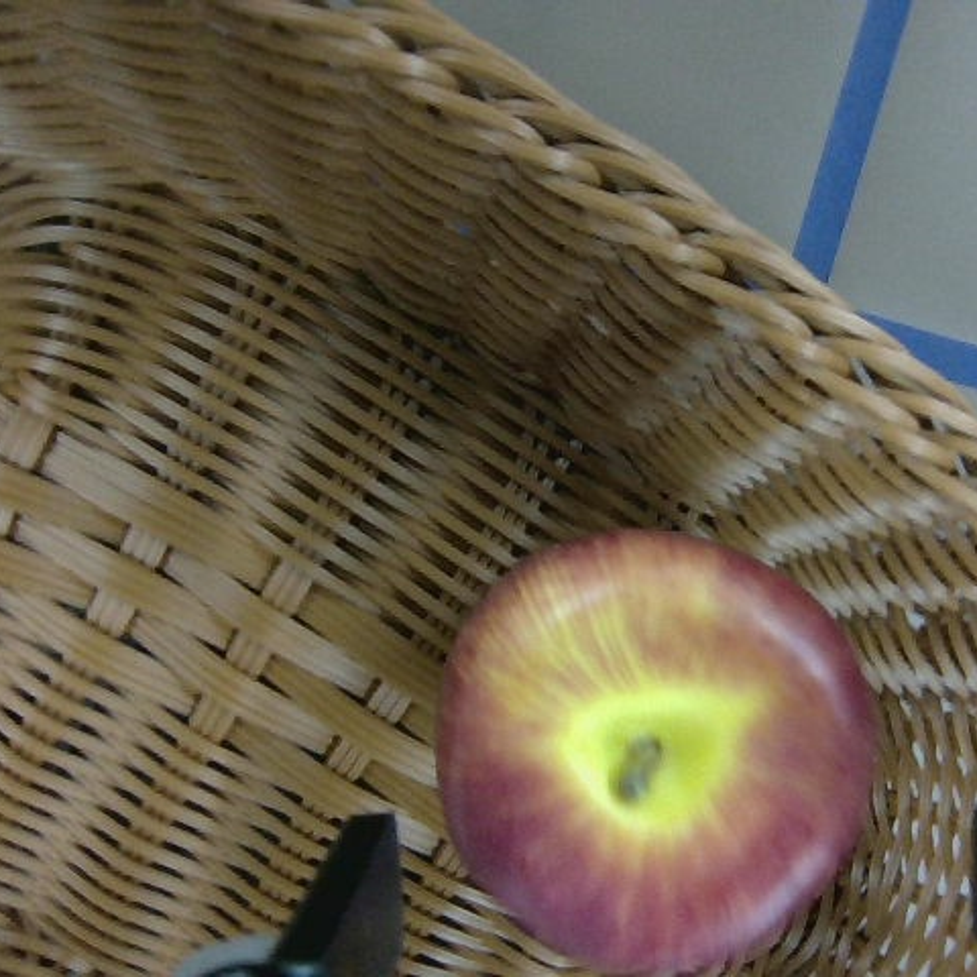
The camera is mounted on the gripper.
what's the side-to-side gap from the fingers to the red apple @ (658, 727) Approximately 0.003 m to the left.
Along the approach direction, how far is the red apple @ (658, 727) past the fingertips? About 0.007 m along the axis.
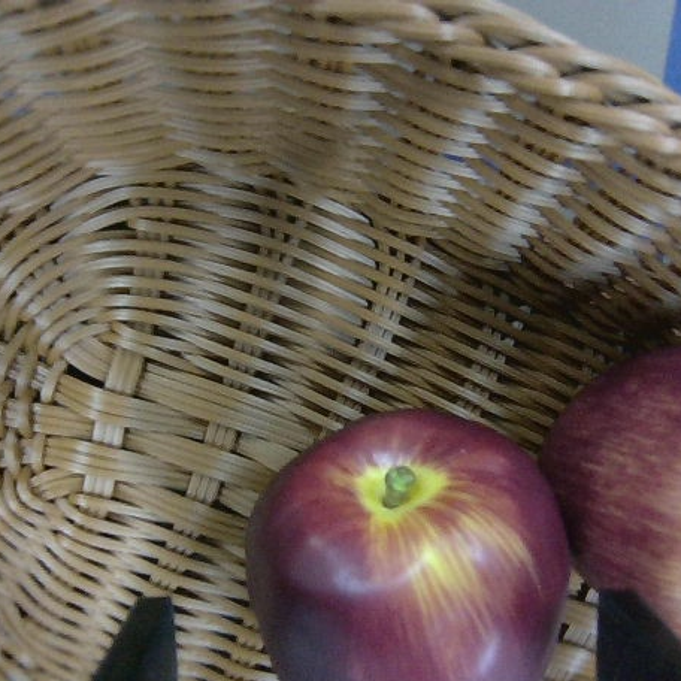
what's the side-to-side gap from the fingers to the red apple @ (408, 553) Approximately 0.004 m to the right.
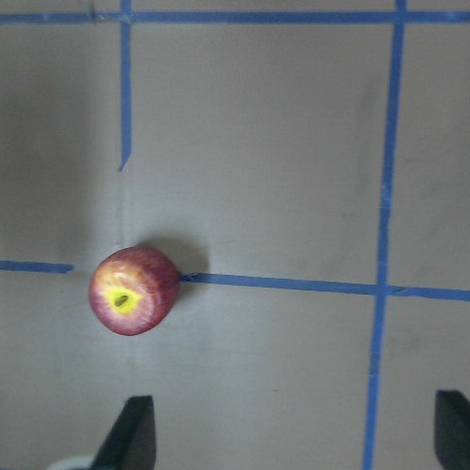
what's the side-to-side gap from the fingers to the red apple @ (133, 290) Approximately 0.119 m to the left.
